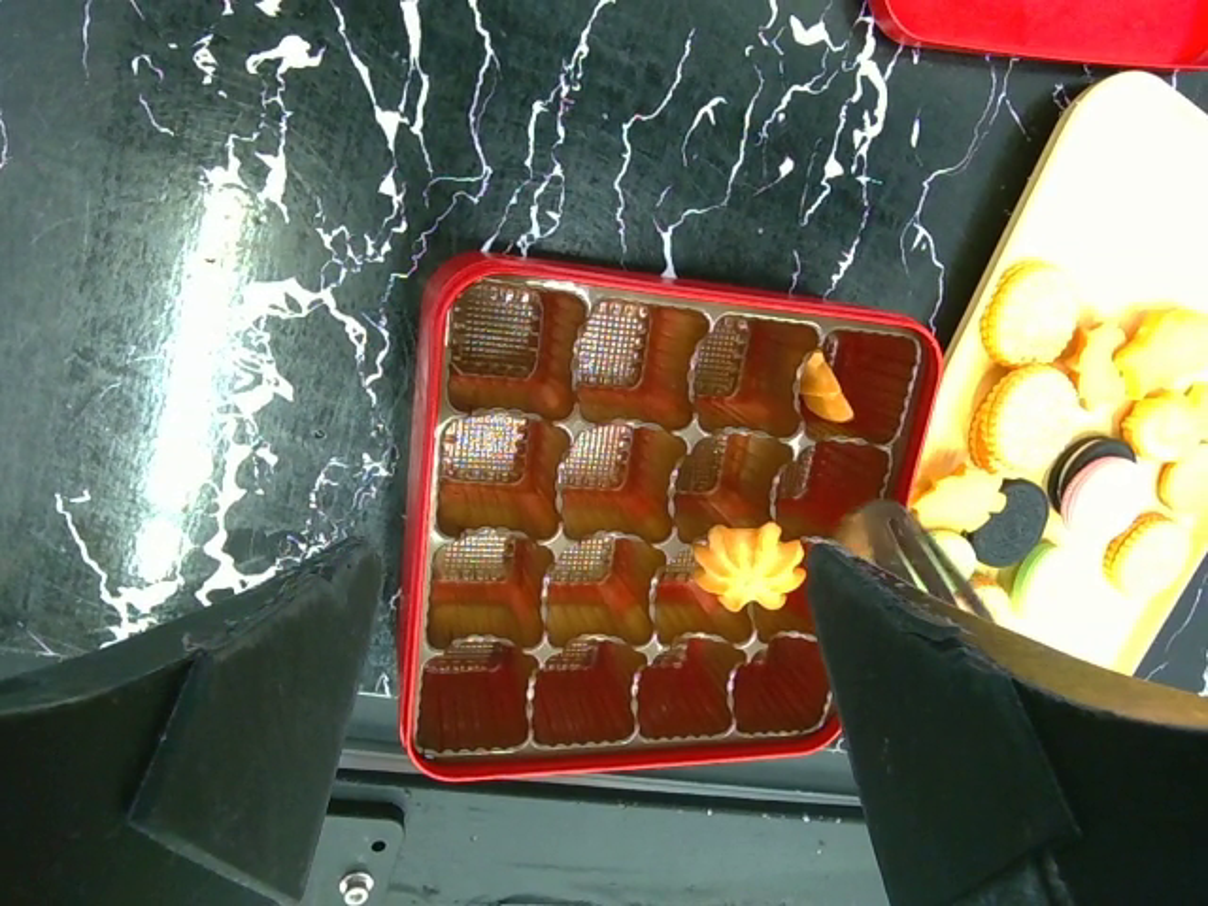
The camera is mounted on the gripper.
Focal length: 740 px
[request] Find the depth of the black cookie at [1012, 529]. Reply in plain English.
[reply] Around 358 mm.
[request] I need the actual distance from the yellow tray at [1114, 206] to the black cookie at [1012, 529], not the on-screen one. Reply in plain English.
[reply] The distance is about 156 mm.
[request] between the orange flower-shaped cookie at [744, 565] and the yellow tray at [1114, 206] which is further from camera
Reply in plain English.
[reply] The yellow tray is the more distant one.
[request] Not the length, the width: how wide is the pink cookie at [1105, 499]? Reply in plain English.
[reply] Approximately 47 mm.
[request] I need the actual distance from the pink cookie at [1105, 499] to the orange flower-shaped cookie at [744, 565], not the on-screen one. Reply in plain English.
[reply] Just about 218 mm.
